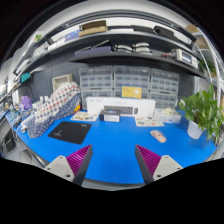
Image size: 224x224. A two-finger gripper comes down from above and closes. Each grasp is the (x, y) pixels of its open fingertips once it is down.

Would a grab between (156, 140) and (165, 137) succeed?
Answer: Yes

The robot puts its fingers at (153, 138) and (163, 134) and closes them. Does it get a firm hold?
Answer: Yes

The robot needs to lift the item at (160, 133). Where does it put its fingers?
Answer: [[156, 140], [164, 134]]

